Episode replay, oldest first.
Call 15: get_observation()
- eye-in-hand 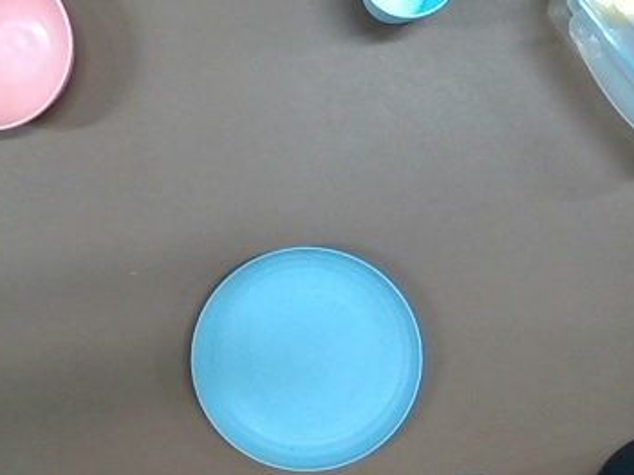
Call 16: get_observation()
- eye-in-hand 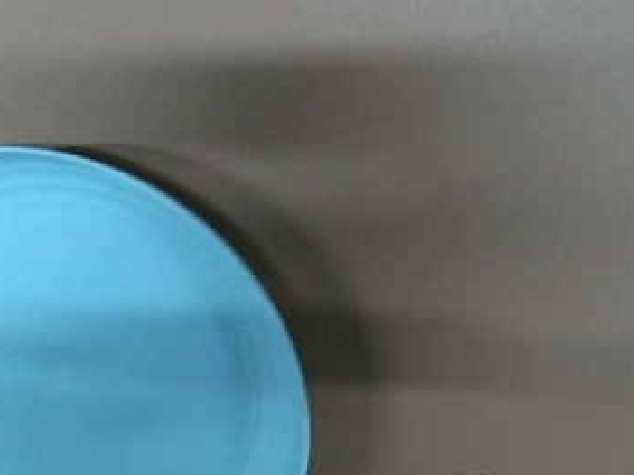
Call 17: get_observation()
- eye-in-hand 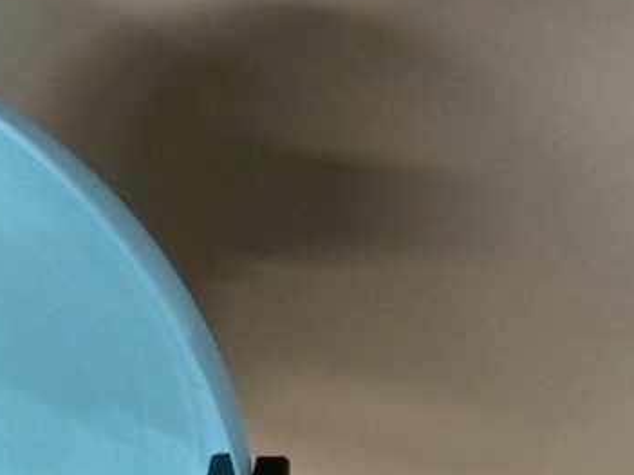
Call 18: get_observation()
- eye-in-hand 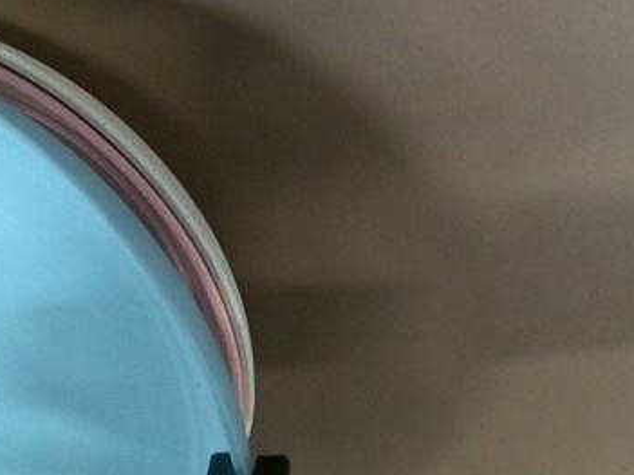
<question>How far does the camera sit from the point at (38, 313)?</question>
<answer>about 18.0 cm</answer>
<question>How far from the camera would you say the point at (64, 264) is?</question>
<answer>about 17.0 cm</answer>
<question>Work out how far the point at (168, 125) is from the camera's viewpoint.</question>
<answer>about 18.3 cm</answer>
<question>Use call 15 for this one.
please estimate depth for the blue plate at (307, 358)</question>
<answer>about 62.4 cm</answer>
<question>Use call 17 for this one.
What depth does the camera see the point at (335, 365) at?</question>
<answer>about 27.3 cm</answer>
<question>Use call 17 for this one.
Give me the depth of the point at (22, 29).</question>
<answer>about 22.9 cm</answer>
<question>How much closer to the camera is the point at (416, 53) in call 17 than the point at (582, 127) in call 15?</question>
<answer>40.6 cm</answer>
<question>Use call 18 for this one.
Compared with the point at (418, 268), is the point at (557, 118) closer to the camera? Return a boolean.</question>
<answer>true</answer>
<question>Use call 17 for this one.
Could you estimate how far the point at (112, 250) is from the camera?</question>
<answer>about 16.4 cm</answer>
